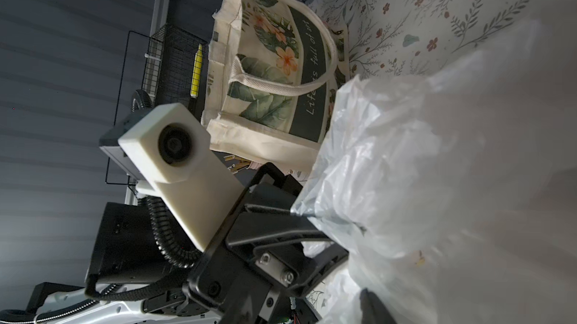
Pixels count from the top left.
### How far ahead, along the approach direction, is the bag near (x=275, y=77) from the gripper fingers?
322 mm.

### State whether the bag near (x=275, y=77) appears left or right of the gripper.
Left.

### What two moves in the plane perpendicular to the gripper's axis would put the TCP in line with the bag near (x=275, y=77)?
Left by 44 mm; up by 34 mm.

